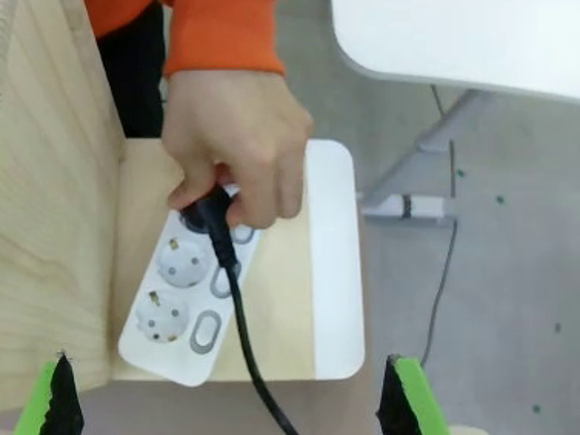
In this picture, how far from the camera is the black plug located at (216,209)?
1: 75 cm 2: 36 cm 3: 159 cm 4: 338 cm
2
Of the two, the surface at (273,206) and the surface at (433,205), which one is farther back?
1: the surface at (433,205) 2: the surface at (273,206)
1
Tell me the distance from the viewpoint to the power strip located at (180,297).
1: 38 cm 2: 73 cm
1
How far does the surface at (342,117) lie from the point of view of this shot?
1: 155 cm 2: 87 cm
1
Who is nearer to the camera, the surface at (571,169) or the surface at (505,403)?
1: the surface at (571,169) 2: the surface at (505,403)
2
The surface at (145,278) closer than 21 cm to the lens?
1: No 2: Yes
1
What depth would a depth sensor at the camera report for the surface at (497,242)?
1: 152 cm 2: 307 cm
1
